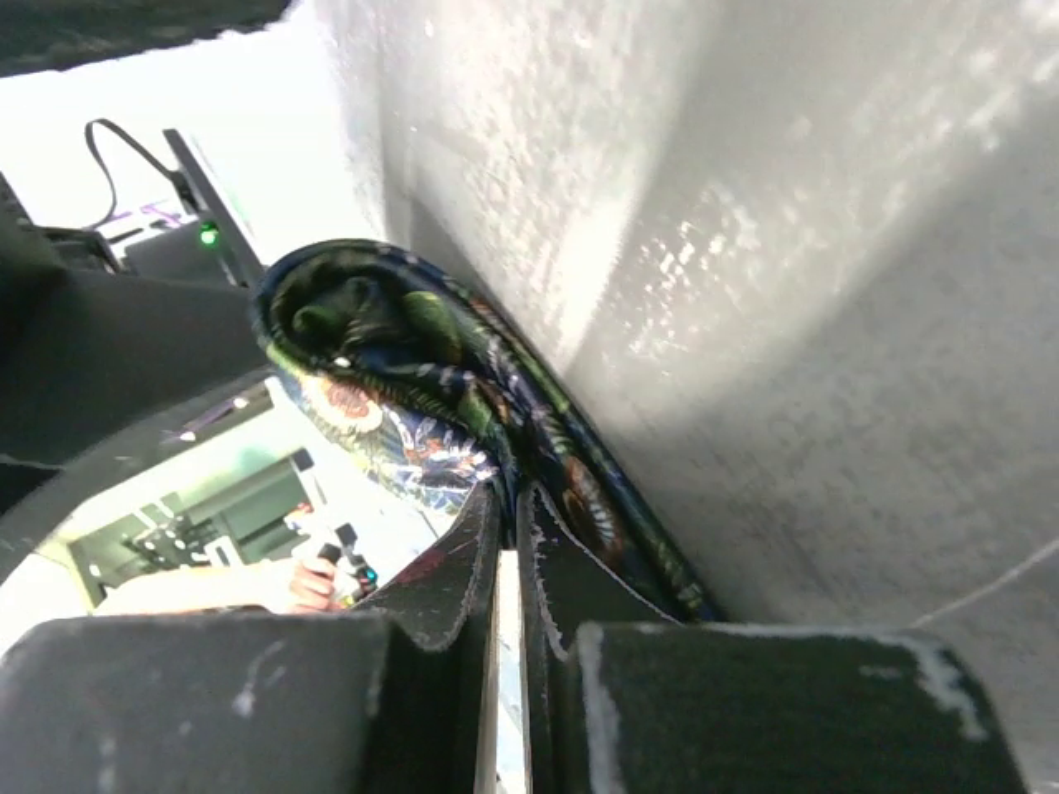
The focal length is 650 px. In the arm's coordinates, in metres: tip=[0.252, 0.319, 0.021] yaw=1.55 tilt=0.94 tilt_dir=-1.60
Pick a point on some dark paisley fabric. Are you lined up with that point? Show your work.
Dark paisley fabric: pixel (361, 323)
Going straight down, the gripper lands at: (541, 473)
Offset right in the image ≈ -0.038 m
Offset up in the image ≈ 0.030 m
Image right, in the arm's axes = (cos(yaw), sin(yaw)) = (cos(1.55), sin(1.55)) = (0.021, 1.000)
Image up, in the arm's axes = (-sin(yaw), cos(yaw)) = (-1.000, 0.021)
Move = offset right × image right + offset up × image up = -0.038 × (0.021, 1.000) + 0.030 × (-1.000, 0.021) = (-0.031, -0.037) m
New position = tip + move = (0.252, 0.319) + (-0.031, -0.037) = (0.221, 0.282) m
Distance to move = √((-0.031)² + (-0.037)²) = 0.048 m
Lined up (within 0.02 m)? 0.048 ≥ 0.02, so no
